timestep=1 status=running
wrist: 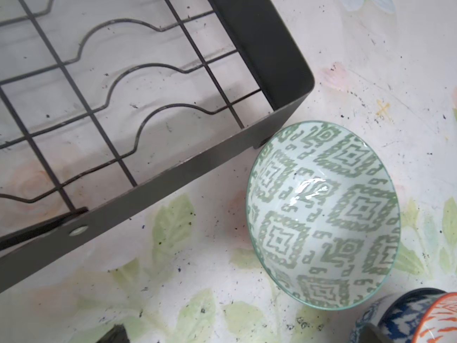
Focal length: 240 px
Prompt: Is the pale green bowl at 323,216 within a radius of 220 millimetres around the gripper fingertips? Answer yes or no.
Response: Yes.

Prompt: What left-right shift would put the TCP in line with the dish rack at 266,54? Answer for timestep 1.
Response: Right 18 millimetres.

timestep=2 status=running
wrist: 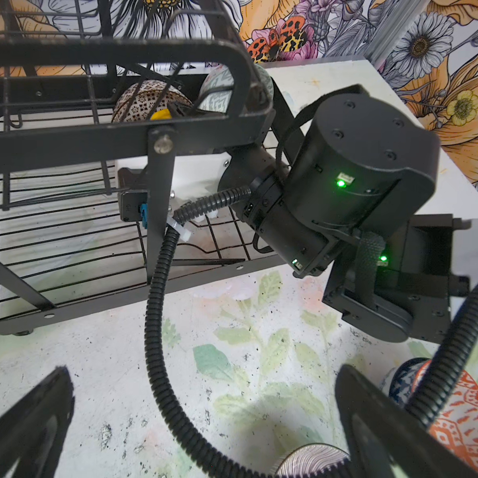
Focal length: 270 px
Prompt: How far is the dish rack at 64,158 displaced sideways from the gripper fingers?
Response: Left 50 millimetres.

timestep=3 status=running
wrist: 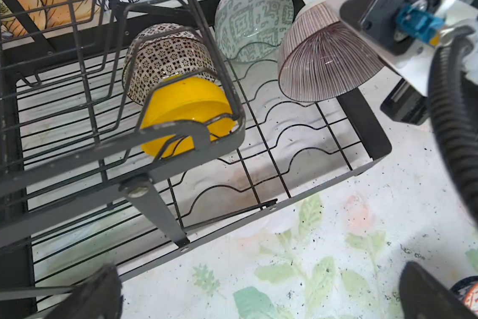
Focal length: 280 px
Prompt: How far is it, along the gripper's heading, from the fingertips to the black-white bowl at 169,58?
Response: Approximately 253 millimetres.

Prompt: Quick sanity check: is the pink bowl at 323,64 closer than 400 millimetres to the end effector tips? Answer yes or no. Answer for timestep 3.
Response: Yes.

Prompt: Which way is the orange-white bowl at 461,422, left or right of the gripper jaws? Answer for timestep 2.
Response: Right.

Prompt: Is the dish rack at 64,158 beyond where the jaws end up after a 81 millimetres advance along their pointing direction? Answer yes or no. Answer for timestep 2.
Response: No.

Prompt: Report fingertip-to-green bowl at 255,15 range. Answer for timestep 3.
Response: Approximately 398 millimetres.

